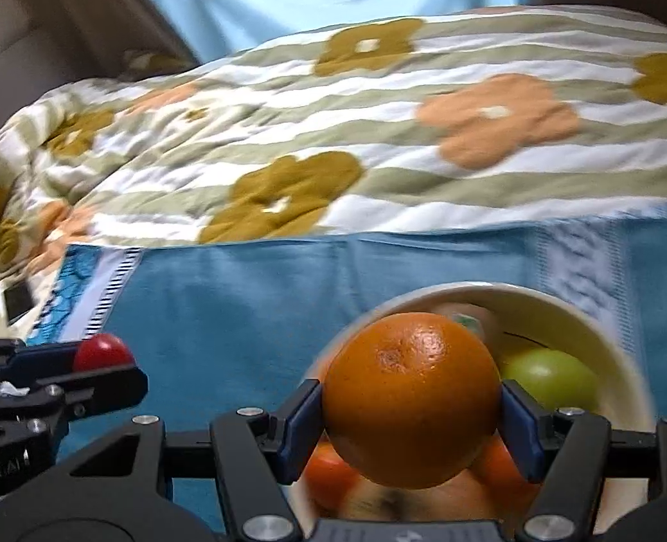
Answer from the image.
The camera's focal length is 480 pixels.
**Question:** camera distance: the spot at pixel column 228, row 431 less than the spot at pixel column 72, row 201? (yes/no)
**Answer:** Yes.

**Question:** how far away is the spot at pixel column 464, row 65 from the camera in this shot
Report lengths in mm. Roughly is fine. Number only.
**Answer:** 911

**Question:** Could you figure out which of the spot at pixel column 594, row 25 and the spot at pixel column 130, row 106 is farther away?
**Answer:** spot at pixel column 130, row 106

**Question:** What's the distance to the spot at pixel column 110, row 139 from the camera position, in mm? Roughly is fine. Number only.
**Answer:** 1171

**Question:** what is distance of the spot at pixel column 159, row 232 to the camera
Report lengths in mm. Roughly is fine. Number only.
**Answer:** 884

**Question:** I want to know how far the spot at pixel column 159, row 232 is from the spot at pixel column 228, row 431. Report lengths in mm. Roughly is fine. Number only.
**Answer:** 857

